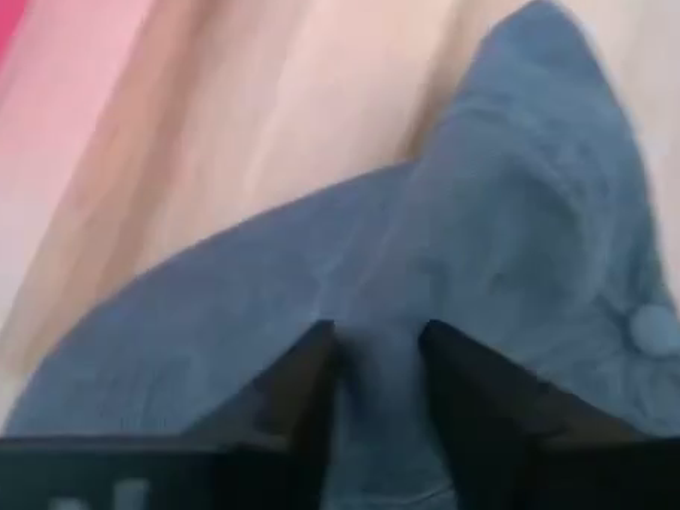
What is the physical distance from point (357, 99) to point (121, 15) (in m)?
0.084

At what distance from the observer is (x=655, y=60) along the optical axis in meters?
0.207

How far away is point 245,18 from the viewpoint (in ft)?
0.558

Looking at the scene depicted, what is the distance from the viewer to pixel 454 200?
0.398 feet

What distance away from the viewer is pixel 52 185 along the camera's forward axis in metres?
0.151

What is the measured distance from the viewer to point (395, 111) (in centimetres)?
17.9

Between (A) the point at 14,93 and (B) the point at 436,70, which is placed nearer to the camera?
(A) the point at 14,93

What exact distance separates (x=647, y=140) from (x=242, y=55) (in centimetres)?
16.8

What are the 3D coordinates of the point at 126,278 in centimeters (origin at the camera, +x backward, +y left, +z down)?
(-15.4, 6.9, 0.7)

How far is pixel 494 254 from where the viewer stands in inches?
4.87

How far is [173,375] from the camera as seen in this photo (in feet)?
0.429

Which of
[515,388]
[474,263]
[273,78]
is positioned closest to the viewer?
[515,388]

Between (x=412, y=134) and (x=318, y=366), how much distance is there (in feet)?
0.398

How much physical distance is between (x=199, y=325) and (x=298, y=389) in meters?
0.069

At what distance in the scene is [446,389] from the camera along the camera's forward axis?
8.7 cm

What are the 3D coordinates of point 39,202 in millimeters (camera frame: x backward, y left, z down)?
(-150, 94, -17)

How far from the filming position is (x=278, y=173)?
0.549ft

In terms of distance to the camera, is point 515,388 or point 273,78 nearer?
point 515,388

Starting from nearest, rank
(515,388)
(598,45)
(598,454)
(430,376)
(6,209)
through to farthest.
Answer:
(598,454), (515,388), (430,376), (6,209), (598,45)

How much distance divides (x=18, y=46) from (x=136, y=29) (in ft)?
0.120

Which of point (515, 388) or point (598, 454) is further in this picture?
point (515, 388)

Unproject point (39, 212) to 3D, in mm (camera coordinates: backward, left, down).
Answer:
(-150, 94, -13)

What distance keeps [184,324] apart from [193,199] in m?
0.047
